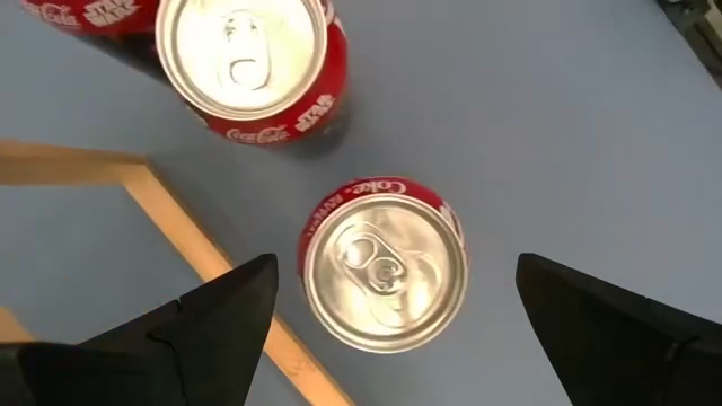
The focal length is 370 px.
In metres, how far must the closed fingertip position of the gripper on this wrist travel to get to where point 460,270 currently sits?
0.031

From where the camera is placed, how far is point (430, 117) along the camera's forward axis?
0.776ft

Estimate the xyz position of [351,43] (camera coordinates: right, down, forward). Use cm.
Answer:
(-0.8, -10.5, 23.4)

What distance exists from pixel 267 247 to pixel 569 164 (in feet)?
0.683

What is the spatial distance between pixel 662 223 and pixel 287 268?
255mm

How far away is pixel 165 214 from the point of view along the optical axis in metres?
0.233

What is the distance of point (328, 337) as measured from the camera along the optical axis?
0.248 meters

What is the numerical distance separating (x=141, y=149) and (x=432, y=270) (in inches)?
8.36

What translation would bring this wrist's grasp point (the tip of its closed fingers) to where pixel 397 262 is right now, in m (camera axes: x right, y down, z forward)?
(0.002, 0.001, 0.022)

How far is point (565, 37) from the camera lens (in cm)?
23.2

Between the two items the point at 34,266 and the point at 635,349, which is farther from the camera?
the point at 34,266

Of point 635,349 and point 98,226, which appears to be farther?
point 98,226

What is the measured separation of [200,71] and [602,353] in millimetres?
132

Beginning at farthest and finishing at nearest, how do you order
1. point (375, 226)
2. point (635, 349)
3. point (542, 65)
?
point (542, 65)
point (375, 226)
point (635, 349)

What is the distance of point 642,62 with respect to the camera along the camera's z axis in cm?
23.4

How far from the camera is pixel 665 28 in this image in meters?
0.232

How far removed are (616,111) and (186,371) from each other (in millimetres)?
278

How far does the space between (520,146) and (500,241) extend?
0.212ft

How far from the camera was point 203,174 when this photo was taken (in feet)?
0.785

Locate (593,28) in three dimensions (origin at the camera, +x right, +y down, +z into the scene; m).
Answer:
(0.147, -0.114, 0.232)

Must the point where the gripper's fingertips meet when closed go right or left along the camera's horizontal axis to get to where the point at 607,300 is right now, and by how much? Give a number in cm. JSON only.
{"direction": "right", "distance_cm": 3.9}

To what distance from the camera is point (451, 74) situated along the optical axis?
0.769ft

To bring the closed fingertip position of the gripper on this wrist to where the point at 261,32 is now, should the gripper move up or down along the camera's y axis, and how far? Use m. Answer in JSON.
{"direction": "up", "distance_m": 0.075}

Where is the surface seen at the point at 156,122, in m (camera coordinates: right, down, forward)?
(-0.136, -0.056, 0.237)

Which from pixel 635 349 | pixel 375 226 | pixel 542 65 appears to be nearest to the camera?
pixel 635 349

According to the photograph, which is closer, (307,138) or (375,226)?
(375,226)

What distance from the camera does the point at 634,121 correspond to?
0.238 metres
